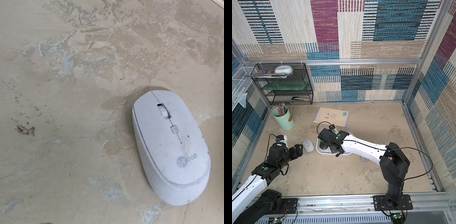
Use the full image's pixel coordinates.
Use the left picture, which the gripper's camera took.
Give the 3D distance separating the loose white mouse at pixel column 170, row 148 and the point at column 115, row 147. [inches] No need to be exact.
2 inches
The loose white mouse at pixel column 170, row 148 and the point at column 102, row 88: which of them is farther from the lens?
the point at column 102, row 88
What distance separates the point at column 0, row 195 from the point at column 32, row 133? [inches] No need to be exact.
2 inches
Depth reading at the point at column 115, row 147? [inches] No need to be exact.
8 inches
